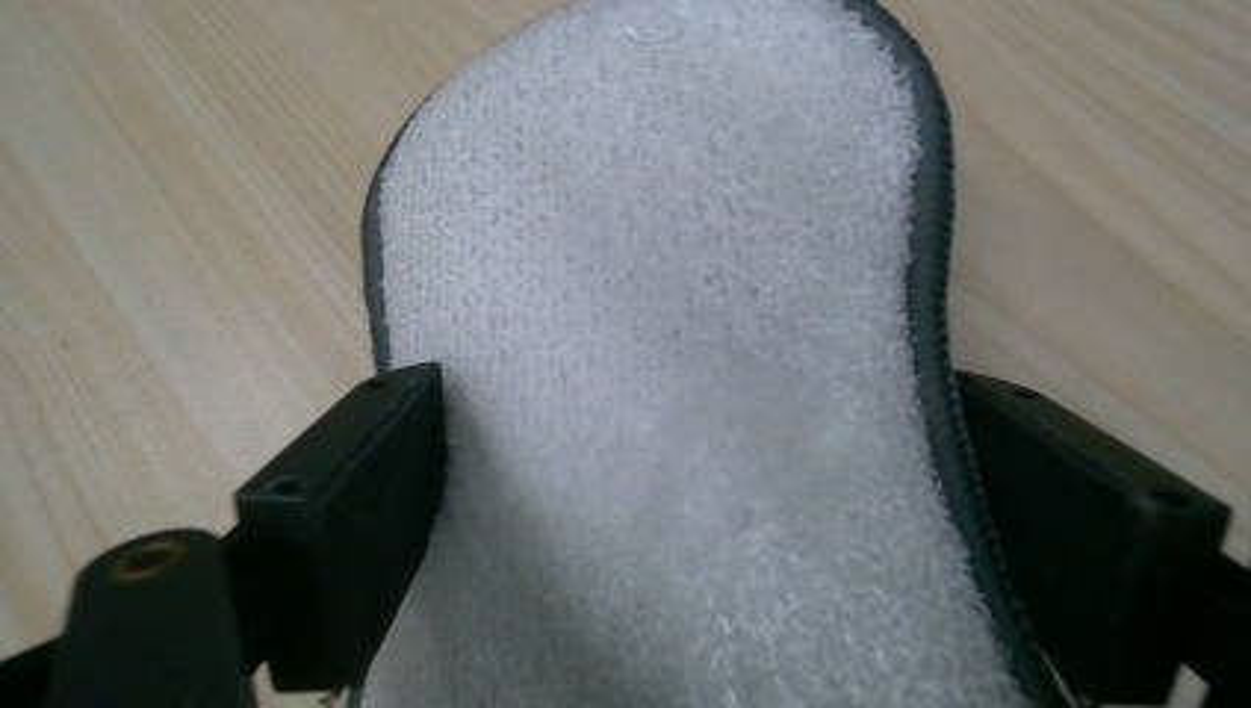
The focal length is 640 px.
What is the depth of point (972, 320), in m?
0.112
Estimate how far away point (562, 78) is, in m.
0.108
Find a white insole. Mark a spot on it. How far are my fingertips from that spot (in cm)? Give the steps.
Where the fingertips would meet: pixel (675, 391), depth ≈ 11.2 cm
White insole: pixel (665, 367), depth ≈ 9.0 cm
Forward = object depth - fingertip depth = 9.0 - 11.2 = -2.2 cm
Right of the fingertips ≈ -0.3 cm
Down from the fingertips ≈ -0.5 cm
Total distance = √(forward² + right² + down²) = √((-2.2)² + (-0.3)² + (-0.5)²) = 2.3 cm
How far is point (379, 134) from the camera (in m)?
0.132
